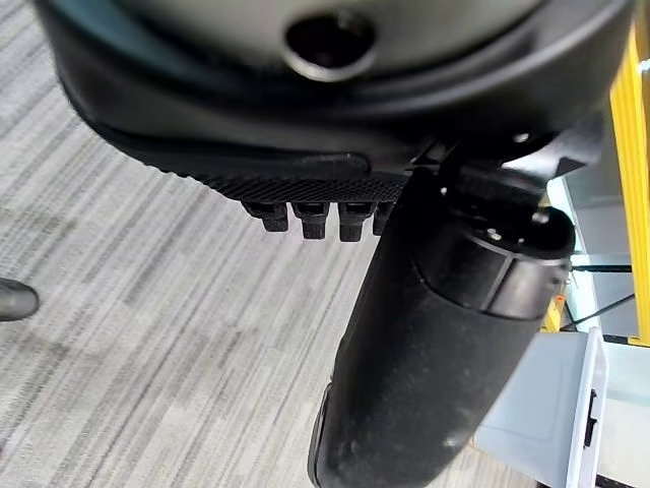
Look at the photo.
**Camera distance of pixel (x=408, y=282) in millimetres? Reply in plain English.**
Pixel (x=408, y=282) has a depth from the camera of 80 millimeters.

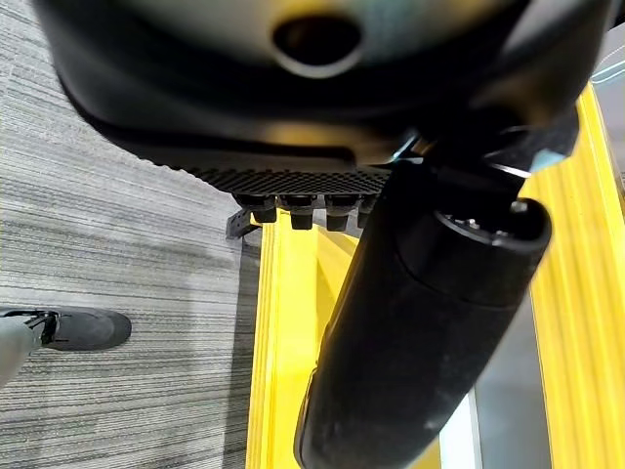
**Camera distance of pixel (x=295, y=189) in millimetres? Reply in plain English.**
Pixel (x=295, y=189) has a depth from the camera of 100 millimeters.

